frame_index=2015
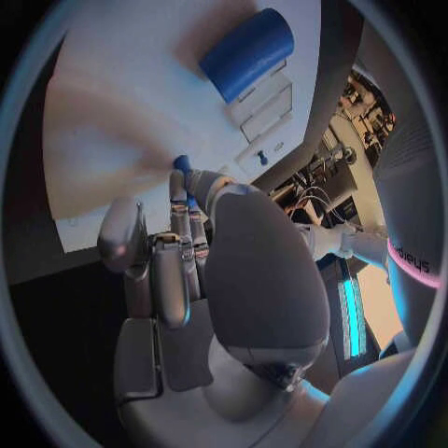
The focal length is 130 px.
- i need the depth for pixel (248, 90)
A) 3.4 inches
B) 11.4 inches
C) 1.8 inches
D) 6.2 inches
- A
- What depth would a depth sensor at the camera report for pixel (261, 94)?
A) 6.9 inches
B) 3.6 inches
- B
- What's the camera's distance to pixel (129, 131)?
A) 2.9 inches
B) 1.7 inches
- A
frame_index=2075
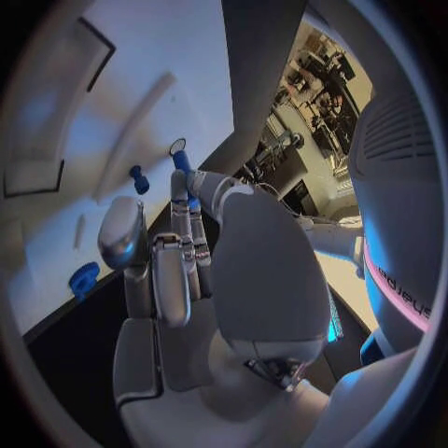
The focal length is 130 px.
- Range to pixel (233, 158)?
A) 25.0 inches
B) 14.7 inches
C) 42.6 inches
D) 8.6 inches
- B
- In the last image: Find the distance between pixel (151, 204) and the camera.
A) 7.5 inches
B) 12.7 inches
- A
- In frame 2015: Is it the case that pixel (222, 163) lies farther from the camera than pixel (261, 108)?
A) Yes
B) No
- A
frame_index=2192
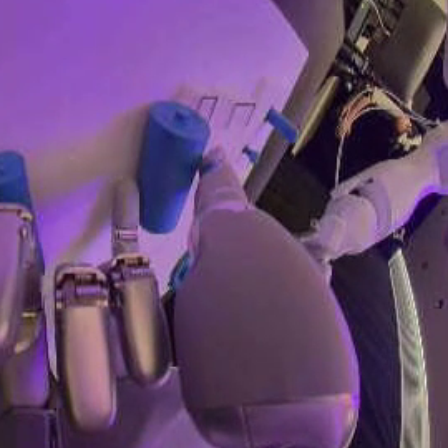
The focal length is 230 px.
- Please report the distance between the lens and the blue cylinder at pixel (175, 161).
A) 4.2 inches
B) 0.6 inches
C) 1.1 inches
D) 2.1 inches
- A
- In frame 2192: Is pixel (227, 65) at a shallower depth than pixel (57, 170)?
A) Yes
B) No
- B
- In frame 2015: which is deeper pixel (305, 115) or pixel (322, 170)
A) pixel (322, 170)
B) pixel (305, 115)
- A
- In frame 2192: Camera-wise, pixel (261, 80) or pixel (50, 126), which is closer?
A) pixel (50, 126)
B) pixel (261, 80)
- A
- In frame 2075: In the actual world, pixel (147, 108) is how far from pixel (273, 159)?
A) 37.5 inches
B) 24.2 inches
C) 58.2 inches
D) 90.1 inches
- C
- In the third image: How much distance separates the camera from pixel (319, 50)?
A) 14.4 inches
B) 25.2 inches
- A
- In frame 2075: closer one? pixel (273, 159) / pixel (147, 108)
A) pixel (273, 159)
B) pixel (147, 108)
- B
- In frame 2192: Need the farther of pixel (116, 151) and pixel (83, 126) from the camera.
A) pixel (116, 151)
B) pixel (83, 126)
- A
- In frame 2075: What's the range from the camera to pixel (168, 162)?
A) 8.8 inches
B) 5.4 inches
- B
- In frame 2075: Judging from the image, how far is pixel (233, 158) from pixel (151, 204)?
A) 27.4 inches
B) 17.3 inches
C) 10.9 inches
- C
